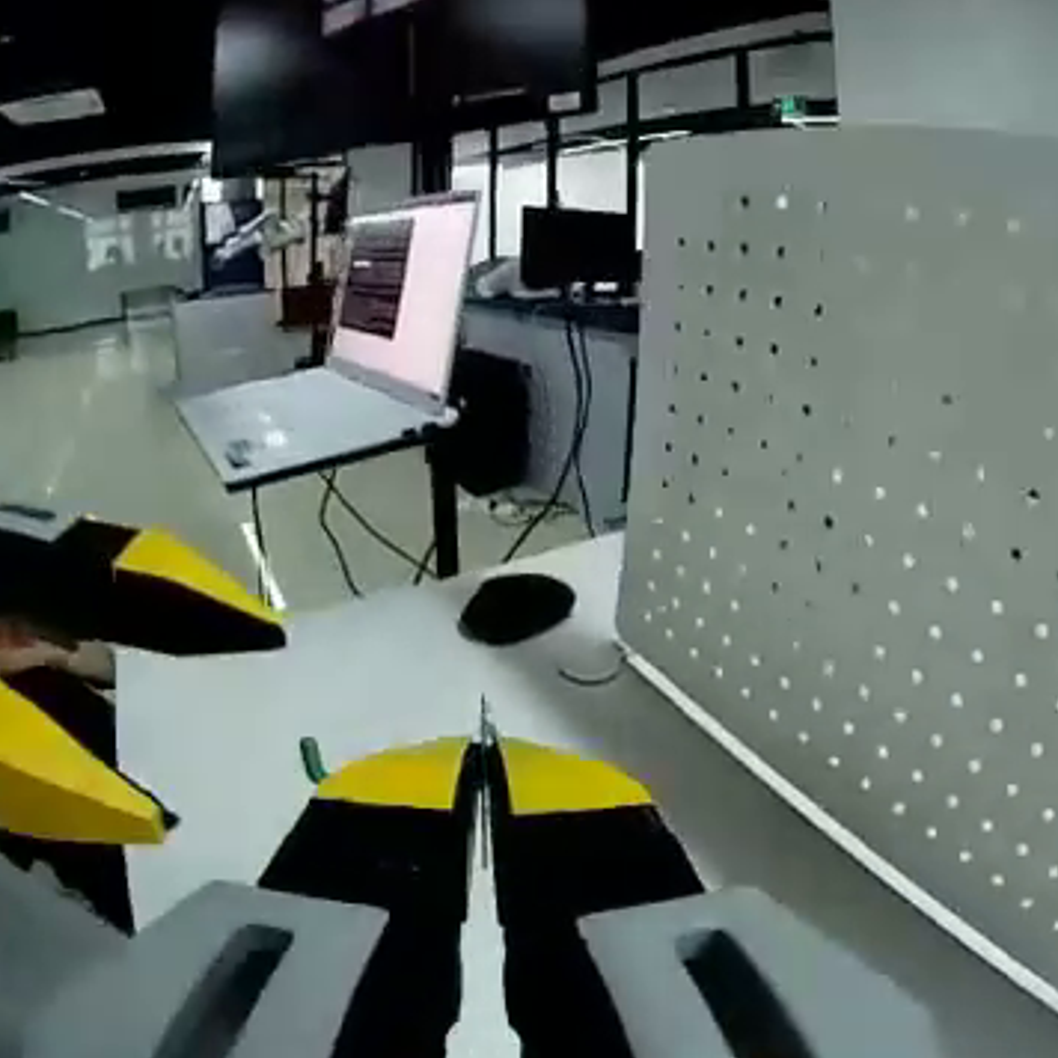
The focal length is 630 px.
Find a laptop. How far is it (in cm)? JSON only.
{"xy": [381, 390], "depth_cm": 78.1}
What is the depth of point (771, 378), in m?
0.304
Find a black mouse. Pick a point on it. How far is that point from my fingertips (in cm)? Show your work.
Where the fingertips would meet: pixel (520, 698), depth ~ 12.8 cm
Black mouse: pixel (512, 607), depth ~ 51.4 cm
Forward = object depth - fingertip depth = 51.4 - 12.8 = 38.6 cm
Right of the fingertips ~ 2.6 cm
Down from the fingertips ~ 8.4 cm
Distance = sqrt(forward**2 + right**2 + down**2) = sqrt(38.6**2 + 2.6**2 + 8.4**2) = 39.6 cm
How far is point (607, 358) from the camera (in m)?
2.328
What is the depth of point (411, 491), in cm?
277.5
